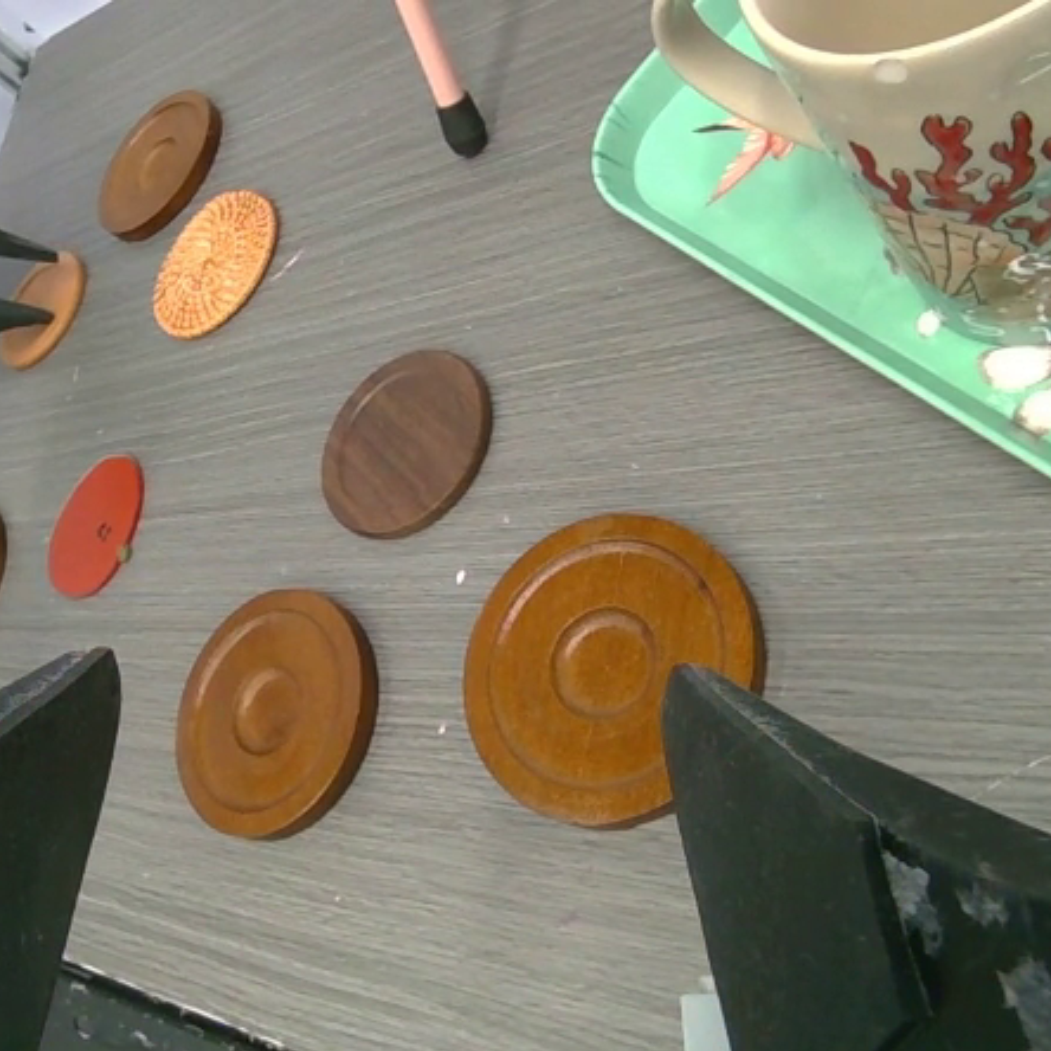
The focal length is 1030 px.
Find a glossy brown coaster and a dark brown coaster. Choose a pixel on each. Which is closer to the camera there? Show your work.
Glossy brown coaster: at (621, 602), depth ~ 35.6 cm
Dark brown coaster: at (413, 427), depth ~ 45.0 cm
Comparison: 35.6 < 45.0
Closer to the camera: glossy brown coaster
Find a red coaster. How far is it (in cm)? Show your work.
Position in the image: (105, 503)
Opposite edges: (76, 598), (114, 454)
Apparent size = sqrt((114 - 76)**2 + (598 - 454)**2) = 149 px
True size ~ 8.7 cm
Depth = focal length * true size / apparent size = 1030 * 8.7 / 149 = 60.1 cm
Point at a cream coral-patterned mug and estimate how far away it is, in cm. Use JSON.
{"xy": [1004, 117], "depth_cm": 21.5}
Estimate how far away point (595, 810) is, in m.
0.336
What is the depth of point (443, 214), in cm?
49.6
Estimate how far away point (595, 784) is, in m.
0.339
